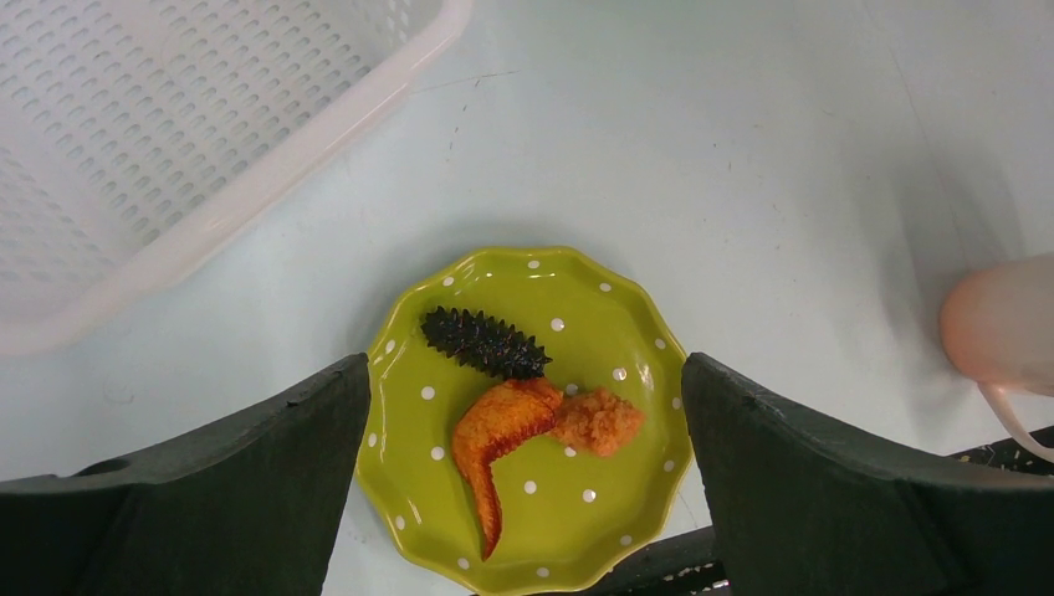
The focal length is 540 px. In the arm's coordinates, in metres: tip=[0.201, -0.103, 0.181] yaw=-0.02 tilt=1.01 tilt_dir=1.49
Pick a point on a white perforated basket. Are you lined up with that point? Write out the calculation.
White perforated basket: pixel (180, 102)
Spot straight below the gripper: (502, 370)
Offset right in the picture ≈ -0.194 m
Offset up in the picture ≈ 0.159 m
Picture right, in the arm's axes = (cos(yaw), sin(yaw)) = (cos(-0.02), sin(-0.02)) = (1.000, -0.020)
Picture up, in the arm's axes = (-sin(yaw), cos(yaw)) = (0.020, 1.000)
Move = offset right * picture right + offset up * picture up = -0.194 * (1.000, -0.020) + 0.159 * (0.020, 1.000) = (-0.191, 0.163) m
New position = tip + move = (0.201, -0.103) + (-0.191, 0.163) = (0.010, 0.060) m
Length of the move = sqrt((-0.191)^2 + 0.163^2) = 0.251 m
Lined up (within 0.02 m)? 0.251 >= 0.02, so no
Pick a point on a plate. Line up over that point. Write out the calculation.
Plate: pixel (587, 503)
Spot straight below the gripper: (502, 370)
Offset right in the picture ≈ 0.051 m
Offset up in the picture ≈ -0.077 m
Picture right, in the arm's axes = (cos(yaw), sin(yaw)) = (cos(-0.02), sin(-0.02)) = (1.000, -0.020)
Picture up, in the arm's axes = (-sin(yaw), cos(yaw)) = (0.020, 1.000)
Move = offset right * picture right + offset up * picture up = 0.051 * (1.000, -0.020) + (-0.077) * (0.020, 1.000) = (0.049, -0.078) m
New position = tip + move = (0.201, -0.103) + (0.049, -0.078) = (0.250, -0.181) m
Length of the move = sqrt(0.049^2 + (-0.078)^2) = 0.092 m
Lined up to begin with (within 0.02 m)? 0.092 >= 0.02, so no
